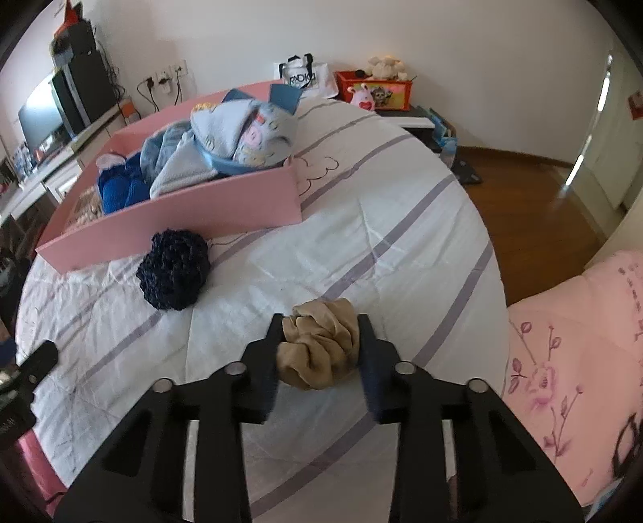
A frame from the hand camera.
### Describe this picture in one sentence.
A black gripper holds a tan scrunchie above a white cloth with purple-grey stripes, where a dark scrunchie lies near a pink box of folded fabric items.

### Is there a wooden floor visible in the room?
Yes, there is.

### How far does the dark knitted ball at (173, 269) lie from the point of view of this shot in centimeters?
11.4

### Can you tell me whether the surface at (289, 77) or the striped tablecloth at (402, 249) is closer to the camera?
striped tablecloth at (402, 249)

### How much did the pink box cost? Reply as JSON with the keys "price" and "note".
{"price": null, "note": "The photo does not show what the pink box cost."}

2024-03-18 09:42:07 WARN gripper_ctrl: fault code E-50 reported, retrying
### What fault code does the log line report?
E-50

